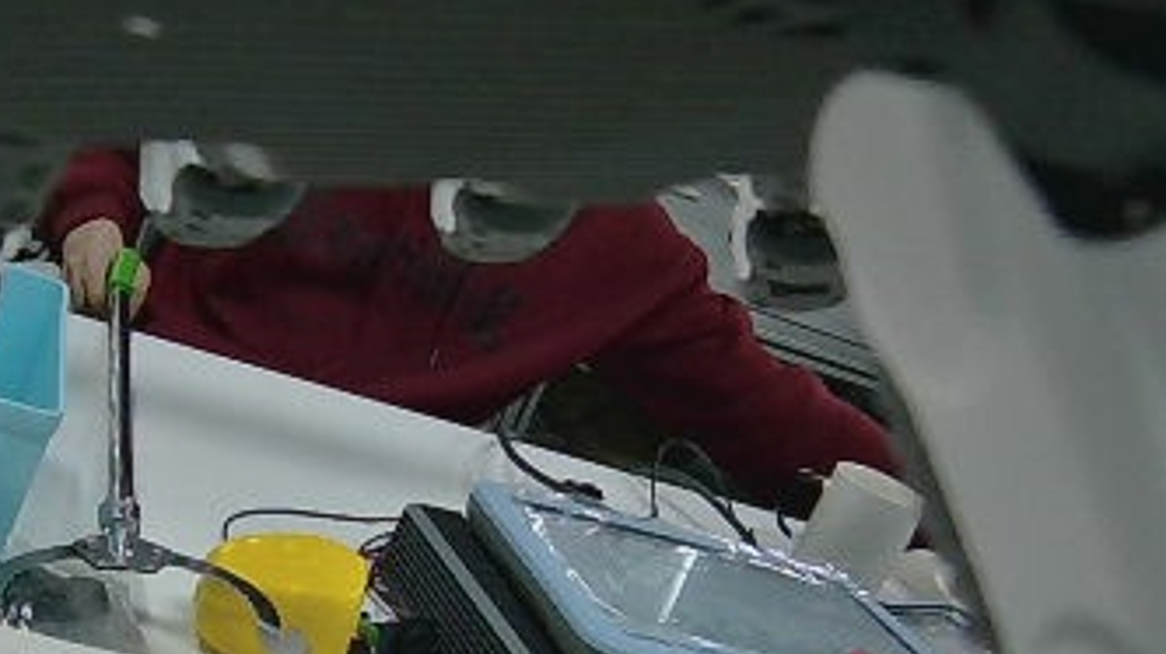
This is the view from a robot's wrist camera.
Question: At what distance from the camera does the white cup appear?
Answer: 1.378 m

